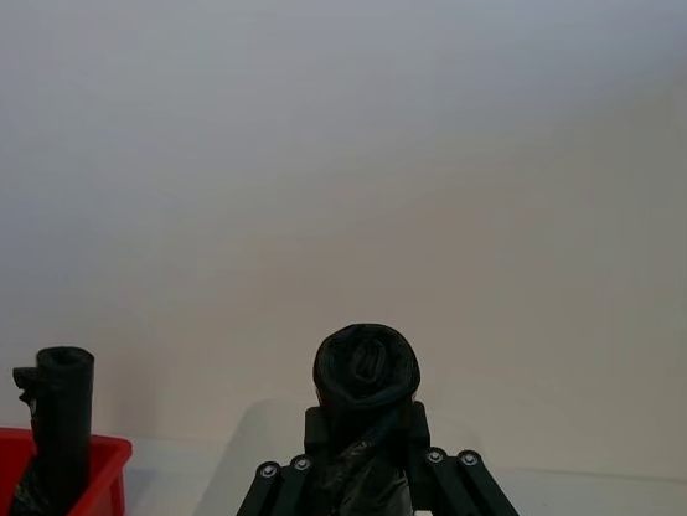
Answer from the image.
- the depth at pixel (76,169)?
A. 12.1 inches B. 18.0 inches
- B
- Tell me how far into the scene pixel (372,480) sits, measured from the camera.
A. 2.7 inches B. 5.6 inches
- B
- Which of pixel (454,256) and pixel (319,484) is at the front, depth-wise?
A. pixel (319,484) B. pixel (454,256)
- A
